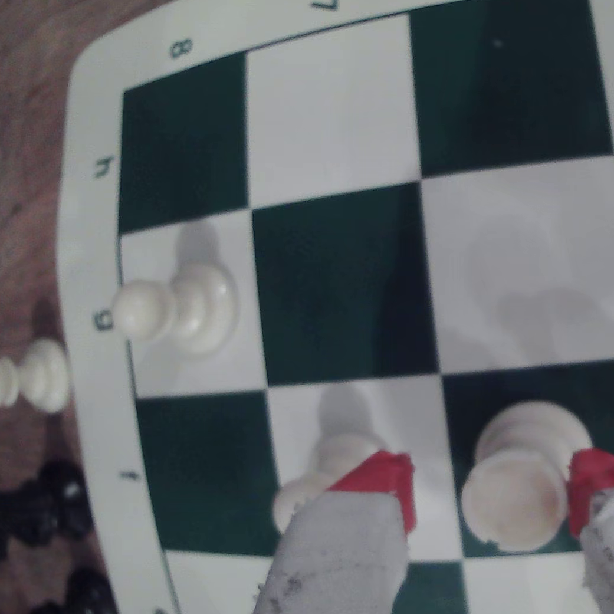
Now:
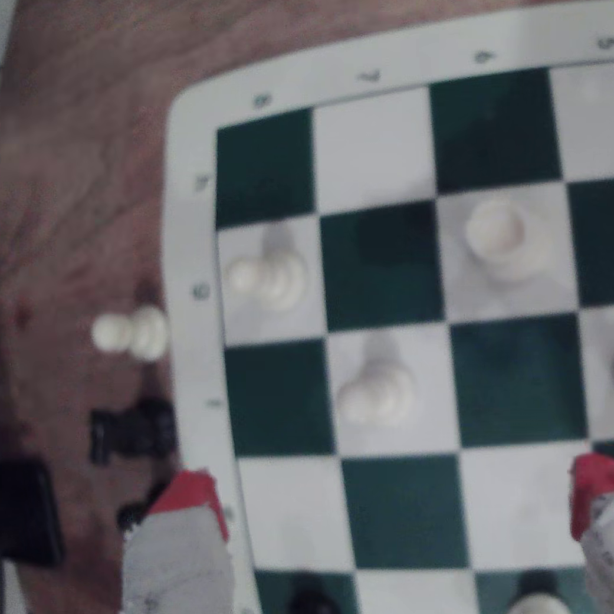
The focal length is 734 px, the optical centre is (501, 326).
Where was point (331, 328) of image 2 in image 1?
[272, 378]
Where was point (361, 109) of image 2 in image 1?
[311, 54]
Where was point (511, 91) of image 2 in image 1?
[532, 18]
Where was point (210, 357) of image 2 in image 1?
[121, 412]
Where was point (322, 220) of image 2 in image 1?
[255, 216]
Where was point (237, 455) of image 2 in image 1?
[164, 547]
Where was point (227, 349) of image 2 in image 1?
[139, 402]
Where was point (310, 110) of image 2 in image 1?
[243, 56]
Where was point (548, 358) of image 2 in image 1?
[591, 426]
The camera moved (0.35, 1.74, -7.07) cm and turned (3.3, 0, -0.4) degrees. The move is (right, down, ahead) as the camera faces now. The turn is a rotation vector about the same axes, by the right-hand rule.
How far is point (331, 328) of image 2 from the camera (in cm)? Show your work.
Match in image 1: (272, 378)
Lens distortion: too large to triangulate
Depth ~ 21.2 cm
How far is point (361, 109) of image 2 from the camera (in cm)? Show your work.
Match in image 1: (311, 54)
Lens distortion: too large to triangulate
Depth ~ 21.2 cm
